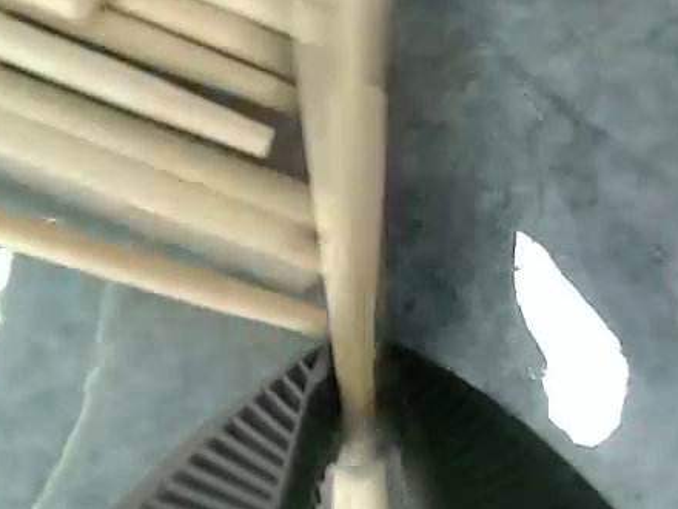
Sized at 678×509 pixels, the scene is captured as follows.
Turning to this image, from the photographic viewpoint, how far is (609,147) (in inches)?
4.17

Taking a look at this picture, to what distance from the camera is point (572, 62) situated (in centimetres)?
10.2

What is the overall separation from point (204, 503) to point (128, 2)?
0.069m

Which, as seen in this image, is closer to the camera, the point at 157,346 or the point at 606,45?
the point at 606,45

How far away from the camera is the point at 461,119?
107 millimetres

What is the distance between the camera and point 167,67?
10.7 cm

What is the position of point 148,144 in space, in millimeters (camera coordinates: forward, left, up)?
(108, 29, 17)

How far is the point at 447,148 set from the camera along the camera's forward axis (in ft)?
0.357

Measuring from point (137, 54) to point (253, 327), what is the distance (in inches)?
1.90

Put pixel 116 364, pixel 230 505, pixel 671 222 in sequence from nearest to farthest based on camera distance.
pixel 230 505, pixel 671 222, pixel 116 364

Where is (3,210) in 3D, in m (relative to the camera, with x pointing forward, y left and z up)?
(0.112, 0.051, 0.007)

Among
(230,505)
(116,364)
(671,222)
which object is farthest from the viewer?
(116,364)

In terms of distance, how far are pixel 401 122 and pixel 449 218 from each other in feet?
0.058

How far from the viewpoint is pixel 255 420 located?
0.105 m

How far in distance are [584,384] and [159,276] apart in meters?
0.076

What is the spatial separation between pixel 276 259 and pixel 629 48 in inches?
2.54

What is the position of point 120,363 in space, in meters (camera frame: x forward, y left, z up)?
(0.130, 0.039, -0.019)

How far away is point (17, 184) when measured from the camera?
0.386 ft

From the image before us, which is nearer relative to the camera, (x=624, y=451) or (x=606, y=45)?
(x=606, y=45)

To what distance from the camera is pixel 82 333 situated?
0.420 ft

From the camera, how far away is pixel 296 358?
0.119 m

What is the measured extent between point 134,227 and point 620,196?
0.079 metres
